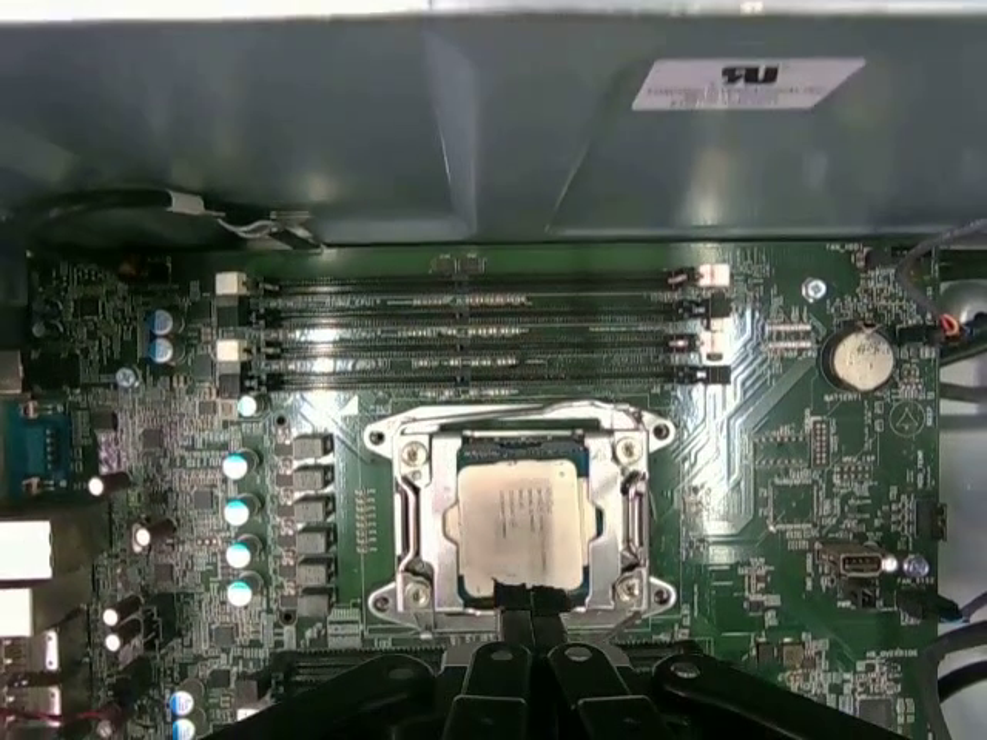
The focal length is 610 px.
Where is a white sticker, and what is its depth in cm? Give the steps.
Position in the image: (680, 84)
Opposite edges: (643, 84), (841, 84)
Apparent size = 841 − 643 = 198 px
Real size ≈ 3.0 cm
Depth = focal length × real size / apparent size = 610 × 3.0 / 198 = 9.2 cm
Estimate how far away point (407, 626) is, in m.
0.207
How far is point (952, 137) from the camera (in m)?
0.116
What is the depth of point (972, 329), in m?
0.217
